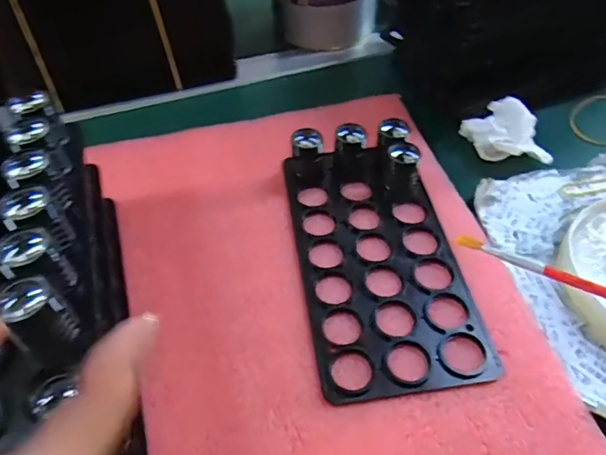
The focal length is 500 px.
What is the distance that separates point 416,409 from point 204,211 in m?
0.194

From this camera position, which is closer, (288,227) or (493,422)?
(493,422)

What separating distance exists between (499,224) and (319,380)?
176 millimetres

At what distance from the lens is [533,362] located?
27.8 cm

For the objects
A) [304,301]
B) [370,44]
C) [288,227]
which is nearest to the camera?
[304,301]

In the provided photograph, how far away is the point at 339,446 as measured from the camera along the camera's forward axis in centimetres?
25.1

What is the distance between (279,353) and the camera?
283mm

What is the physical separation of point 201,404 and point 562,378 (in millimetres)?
197

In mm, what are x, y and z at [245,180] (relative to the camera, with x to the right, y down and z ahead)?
(-43, -36, 375)

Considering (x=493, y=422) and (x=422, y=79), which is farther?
(x=422, y=79)

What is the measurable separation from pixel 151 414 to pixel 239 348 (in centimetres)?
5.7

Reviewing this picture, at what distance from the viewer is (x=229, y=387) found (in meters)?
0.270

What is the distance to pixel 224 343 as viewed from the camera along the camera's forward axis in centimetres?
28.6

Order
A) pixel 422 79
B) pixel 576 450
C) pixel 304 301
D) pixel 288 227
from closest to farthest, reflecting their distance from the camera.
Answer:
pixel 576 450
pixel 304 301
pixel 288 227
pixel 422 79

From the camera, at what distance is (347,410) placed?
0.263 meters

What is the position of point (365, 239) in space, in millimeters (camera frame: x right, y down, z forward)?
(42, 8, 333)

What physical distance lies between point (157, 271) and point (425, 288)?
17.0cm

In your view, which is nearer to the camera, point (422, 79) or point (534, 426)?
point (534, 426)

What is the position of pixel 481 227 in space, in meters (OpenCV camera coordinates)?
(0.125, 0.000, 0.347)

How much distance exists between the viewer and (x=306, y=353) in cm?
28.3

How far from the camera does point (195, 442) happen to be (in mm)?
254

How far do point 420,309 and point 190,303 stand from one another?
139 mm

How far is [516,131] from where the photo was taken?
383 millimetres
